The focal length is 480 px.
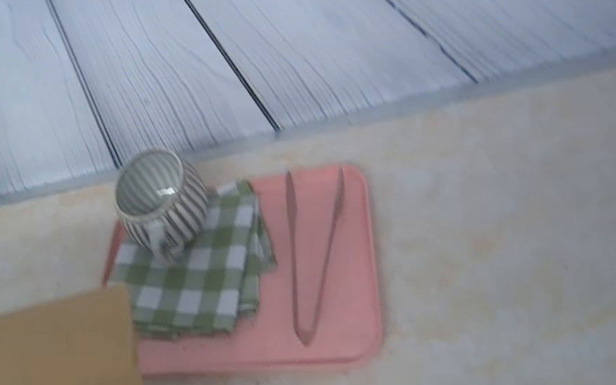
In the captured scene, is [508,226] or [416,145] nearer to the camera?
[508,226]

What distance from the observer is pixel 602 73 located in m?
0.565

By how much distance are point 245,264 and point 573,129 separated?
0.337 m

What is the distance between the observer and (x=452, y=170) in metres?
0.524

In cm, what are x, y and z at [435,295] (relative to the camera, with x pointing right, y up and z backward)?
(10.6, -8.7, -44.7)

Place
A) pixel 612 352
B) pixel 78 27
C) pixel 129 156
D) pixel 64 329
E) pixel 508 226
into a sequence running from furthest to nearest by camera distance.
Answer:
1. pixel 129 156
2. pixel 78 27
3. pixel 508 226
4. pixel 612 352
5. pixel 64 329

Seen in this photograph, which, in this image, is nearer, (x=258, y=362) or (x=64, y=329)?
(x=64, y=329)

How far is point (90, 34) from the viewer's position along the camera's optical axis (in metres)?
0.546

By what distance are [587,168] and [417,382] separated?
0.813ft

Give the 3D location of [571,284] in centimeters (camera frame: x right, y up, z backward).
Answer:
(20.6, -7.3, -44.0)

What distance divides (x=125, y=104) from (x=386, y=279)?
38.4 centimetres

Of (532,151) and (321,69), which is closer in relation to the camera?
(532,151)

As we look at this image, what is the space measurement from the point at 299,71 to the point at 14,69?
35.9cm

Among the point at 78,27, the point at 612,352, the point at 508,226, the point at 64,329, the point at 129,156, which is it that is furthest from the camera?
the point at 129,156

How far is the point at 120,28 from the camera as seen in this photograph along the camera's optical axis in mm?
545

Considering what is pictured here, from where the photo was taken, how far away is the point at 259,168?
571 mm

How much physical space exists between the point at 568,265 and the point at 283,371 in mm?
250

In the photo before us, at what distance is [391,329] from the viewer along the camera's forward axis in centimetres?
43.4

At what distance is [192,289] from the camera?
473mm

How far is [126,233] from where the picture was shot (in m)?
0.536

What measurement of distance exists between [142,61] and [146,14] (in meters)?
0.053

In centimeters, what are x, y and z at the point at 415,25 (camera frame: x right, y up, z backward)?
(10.5, 16.2, -55.9)

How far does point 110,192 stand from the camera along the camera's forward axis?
59.0 centimetres
